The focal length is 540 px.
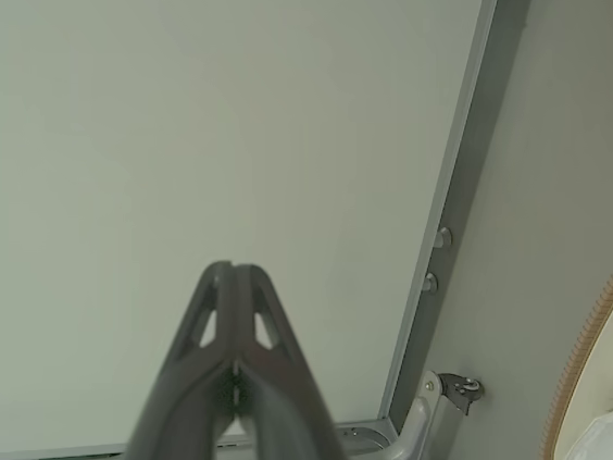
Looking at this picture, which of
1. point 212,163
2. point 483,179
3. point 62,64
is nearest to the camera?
point 62,64

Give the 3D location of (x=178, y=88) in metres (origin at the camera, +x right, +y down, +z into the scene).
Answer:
(-0.165, -0.184, 0.687)

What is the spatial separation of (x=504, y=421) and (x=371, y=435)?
1.061 feet

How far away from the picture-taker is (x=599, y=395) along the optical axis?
0.48 m

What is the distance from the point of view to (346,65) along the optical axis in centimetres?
72.8

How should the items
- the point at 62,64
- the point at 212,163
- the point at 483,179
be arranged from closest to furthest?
the point at 62,64 → the point at 212,163 → the point at 483,179

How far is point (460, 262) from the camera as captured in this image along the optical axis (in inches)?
37.86

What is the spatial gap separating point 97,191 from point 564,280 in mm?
626

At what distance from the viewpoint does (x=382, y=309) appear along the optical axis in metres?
0.93

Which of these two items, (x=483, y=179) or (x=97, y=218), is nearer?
(x=97, y=218)

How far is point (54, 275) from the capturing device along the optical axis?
73.9 cm

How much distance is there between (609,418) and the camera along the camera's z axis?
49.1cm

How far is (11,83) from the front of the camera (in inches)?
24.56

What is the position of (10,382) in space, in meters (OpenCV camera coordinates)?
(-0.480, 0.246, 0.783)

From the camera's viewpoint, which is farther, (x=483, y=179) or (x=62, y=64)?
(x=483, y=179)

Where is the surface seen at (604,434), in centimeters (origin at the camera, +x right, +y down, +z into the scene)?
(26.4, 18.2, 49.6)

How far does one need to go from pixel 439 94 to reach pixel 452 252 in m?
0.30

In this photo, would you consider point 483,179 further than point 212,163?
Yes

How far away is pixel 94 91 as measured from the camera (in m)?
0.66

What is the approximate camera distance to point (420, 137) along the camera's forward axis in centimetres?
79.9

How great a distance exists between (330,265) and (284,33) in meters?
0.35

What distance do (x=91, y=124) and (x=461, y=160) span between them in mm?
546

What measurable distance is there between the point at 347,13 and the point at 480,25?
0.18 meters
